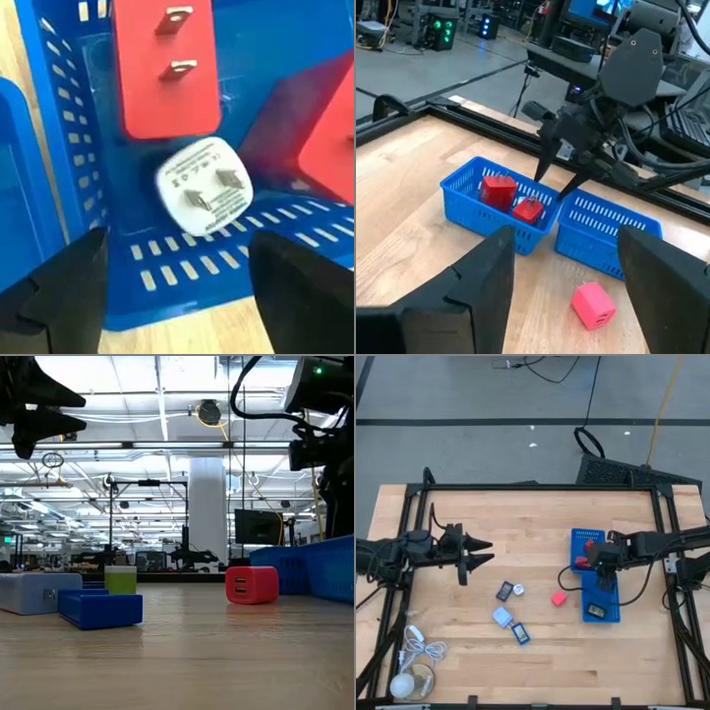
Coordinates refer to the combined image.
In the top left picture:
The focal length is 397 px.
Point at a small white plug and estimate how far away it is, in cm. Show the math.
Position in the image: (202, 185)
Edge pixels: (167, 209), (242, 164)
Size in pixels = sqrt((242 - 167)**2 + (209 - 164)**2) = 87 px
True size ~ 2.8 cm
Distance = focal length * true size / size in pixels = 397 * 2.8 / 87 = 12.8 cm
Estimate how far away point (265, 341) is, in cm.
17.6
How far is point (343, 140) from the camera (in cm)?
11.5
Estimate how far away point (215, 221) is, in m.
0.129
